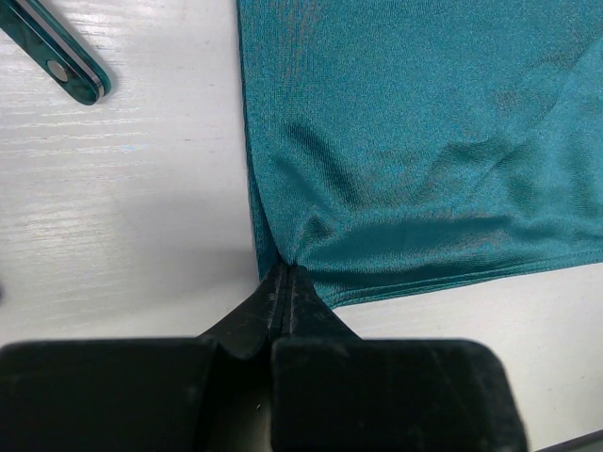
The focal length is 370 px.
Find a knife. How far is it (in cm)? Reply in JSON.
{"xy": [25, 21], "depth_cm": 9.5}
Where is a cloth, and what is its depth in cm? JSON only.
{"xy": [426, 132], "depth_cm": 15.2}
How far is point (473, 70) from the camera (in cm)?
14.9
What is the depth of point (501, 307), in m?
0.215
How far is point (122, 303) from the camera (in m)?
0.145
